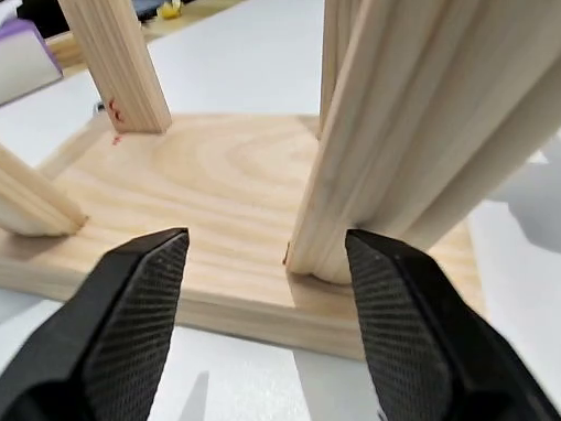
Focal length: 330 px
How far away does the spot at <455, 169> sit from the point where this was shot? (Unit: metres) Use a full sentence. The distance from the camera to the spot at <455, 169> is 0.08 m.
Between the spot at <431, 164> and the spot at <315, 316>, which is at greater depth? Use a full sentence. Of the two, the spot at <431, 164> and the spot at <315, 316>, the farther is the spot at <315, 316>.
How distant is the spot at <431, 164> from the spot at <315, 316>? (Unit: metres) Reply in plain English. Straight-line distance, the spot at <315, 316> to the spot at <431, 164>: 0.07 m.
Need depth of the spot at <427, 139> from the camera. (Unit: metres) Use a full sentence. The spot at <427, 139> has a depth from the camera of 0.07 m.
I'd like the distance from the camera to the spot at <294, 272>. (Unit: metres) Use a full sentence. The spot at <294, 272> has a depth from the camera of 0.13 m.
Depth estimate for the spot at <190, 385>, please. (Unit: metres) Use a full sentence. The scene depth at the spot at <190, 385> is 0.12 m.
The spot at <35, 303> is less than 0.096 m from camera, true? No
